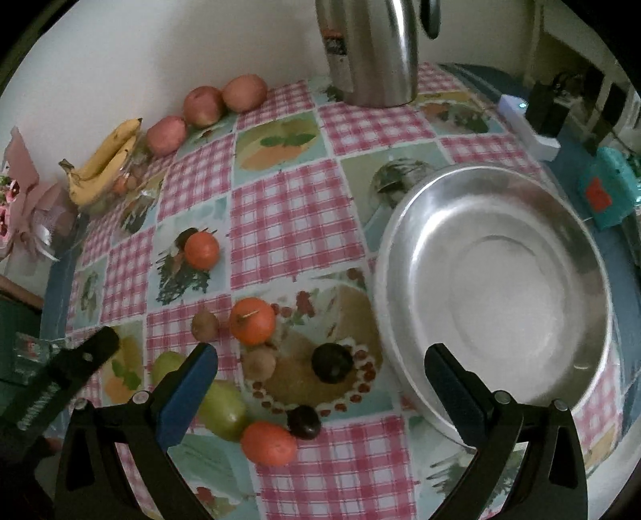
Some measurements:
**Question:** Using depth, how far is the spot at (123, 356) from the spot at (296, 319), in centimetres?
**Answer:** approximately 23 centimetres

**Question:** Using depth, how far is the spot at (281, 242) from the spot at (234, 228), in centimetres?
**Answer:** approximately 6 centimetres

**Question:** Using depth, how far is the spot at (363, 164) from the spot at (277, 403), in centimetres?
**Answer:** approximately 24 centimetres

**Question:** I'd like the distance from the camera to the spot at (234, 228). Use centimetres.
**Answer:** approximately 24 centimetres

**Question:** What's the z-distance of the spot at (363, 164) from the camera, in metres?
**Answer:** approximately 0.23 metres

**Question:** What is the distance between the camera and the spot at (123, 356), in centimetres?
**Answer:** approximately 22 centimetres

